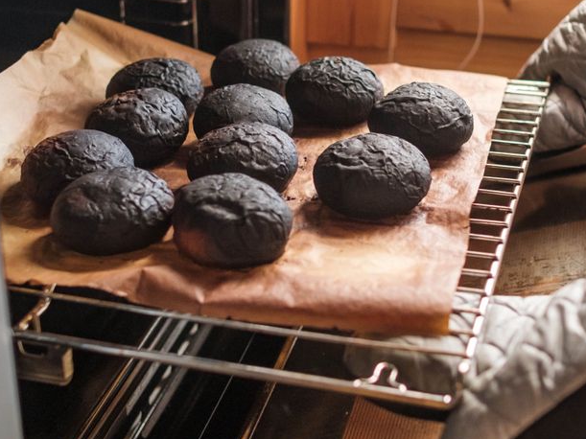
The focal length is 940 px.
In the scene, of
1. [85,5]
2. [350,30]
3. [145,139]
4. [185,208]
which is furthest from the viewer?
[350,30]

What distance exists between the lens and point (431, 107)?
1097 millimetres

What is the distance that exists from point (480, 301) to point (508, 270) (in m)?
0.29

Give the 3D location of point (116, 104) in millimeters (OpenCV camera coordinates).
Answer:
(-204, -133, 1098)

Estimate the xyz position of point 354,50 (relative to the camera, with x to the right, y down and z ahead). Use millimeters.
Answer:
(106, -293, 1634)

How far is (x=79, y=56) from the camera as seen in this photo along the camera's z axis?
4.11 feet

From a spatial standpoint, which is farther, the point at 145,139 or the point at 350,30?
the point at 350,30

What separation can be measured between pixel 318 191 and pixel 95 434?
1.13ft

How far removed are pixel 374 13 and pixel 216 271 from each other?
84 centimetres

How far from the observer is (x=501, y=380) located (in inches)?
27.2

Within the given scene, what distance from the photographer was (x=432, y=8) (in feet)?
5.21

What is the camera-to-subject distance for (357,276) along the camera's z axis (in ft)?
2.76

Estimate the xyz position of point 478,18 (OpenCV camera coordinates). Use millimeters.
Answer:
(308, -335, 1569)

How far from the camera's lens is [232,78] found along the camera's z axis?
1.23 metres

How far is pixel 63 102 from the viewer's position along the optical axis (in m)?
1.19

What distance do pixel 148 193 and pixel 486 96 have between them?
0.54 metres

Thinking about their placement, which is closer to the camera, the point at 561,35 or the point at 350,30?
the point at 561,35

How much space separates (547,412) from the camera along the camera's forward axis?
67cm

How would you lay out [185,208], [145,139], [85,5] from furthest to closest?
[85,5] > [145,139] > [185,208]

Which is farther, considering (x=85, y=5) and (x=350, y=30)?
(x=350, y=30)

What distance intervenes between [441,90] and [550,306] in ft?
1.55

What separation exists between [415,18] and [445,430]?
1032 millimetres

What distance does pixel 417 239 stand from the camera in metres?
0.94
